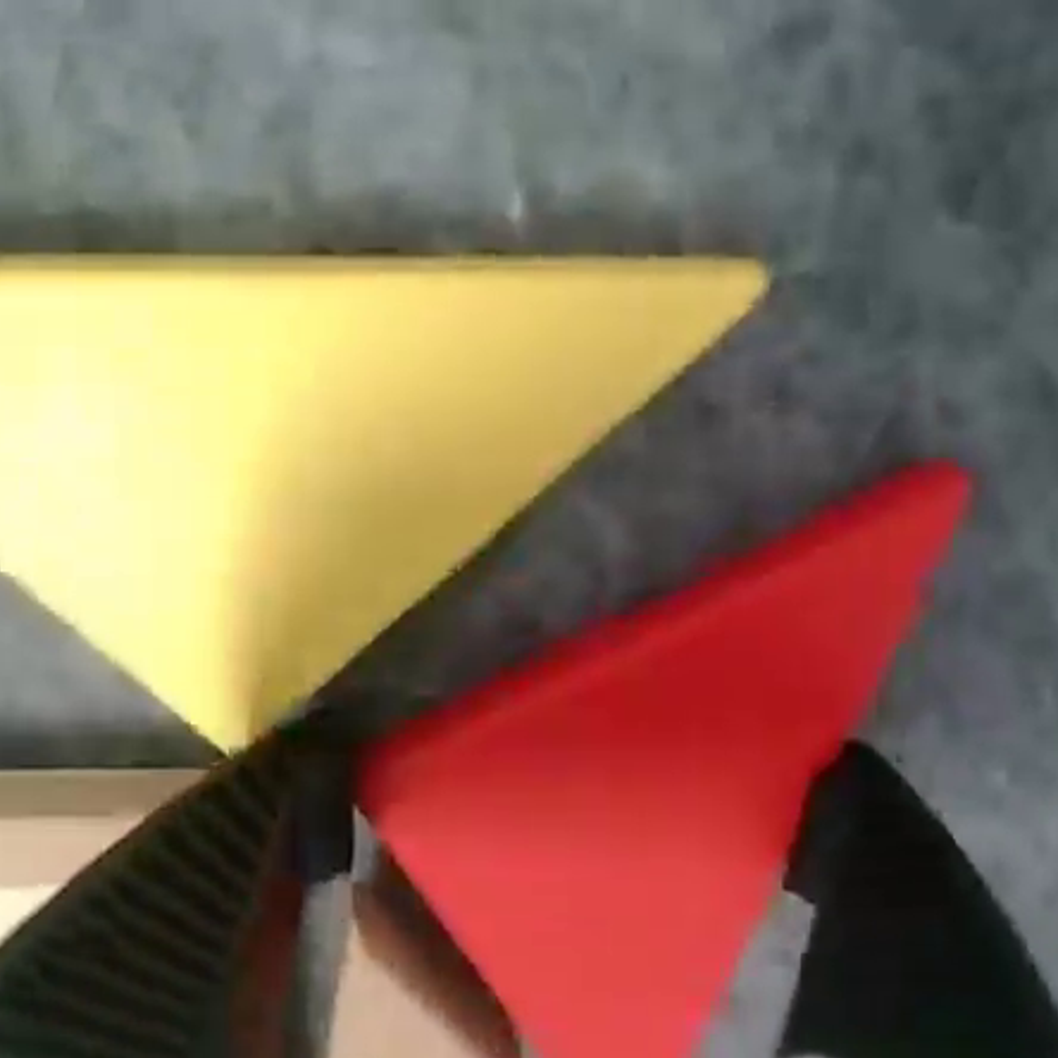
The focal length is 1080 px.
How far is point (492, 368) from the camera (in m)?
0.099
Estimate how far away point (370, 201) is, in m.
0.102
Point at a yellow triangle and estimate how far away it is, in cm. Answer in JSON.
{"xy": [225, 458], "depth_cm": 10.3}
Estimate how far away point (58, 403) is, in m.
0.101
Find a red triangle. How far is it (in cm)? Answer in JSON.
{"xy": [592, 816], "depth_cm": 11.2}
